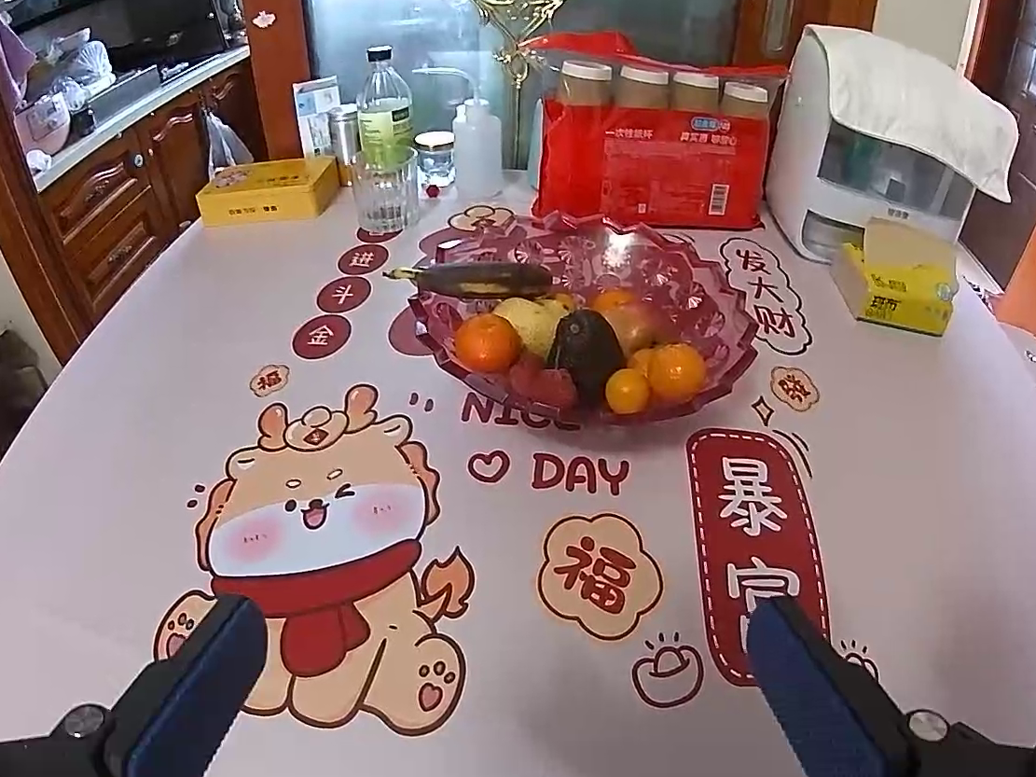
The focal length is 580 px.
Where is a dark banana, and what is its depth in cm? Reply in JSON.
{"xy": [481, 279], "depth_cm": 42.5}
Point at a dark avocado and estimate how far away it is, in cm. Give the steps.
Location: (586, 352)
Edges: (560, 321), (608, 379)
Apparent size = sqrt((608 - 560)**2 + (379 - 321)**2) = 75 px
Actual size ~ 5.2 cm
Depth = focal length * actual size / apparent size = 580 * 5.2 / 75 = 40.2 cm
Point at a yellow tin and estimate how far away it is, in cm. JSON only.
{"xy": [267, 190], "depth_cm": 65.1}
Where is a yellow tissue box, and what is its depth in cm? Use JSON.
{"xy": [896, 282], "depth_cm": 51.3}
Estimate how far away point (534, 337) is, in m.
0.427
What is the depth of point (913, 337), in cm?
53.6
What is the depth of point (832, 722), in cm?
7.3
